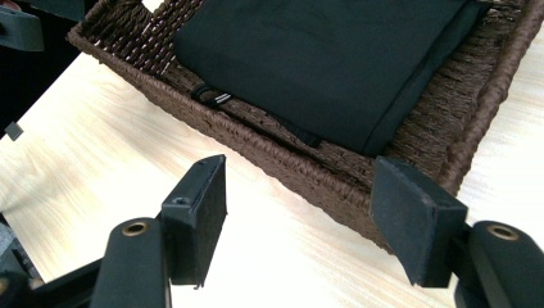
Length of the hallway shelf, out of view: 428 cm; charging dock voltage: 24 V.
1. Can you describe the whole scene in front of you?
A dark brown woven basket sits on a pale wood-grain surface, with a folded black fabric item lying inside it. My two dark gripper fingers are apart at the bottom of the view, in front of the basket. Other dark equipment shows at the upper left.
2. Please compare the surface at (375,140) and the basket wall at (289,157) and say which is nearer to the camera. Tell me briefly.
I'd say the basket wall at (289,157).
3. From the camera's point of view, is the cloth at (321,58) more than 400 millimeters away?
No.
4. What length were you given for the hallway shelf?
428 cm
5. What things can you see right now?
I can see a brown woven basket, a folded black fabric item with a thin cord or loop, a light wood-grain surface, and my dark gripper fingers.
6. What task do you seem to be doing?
Possibly handling folded fabric in a basket
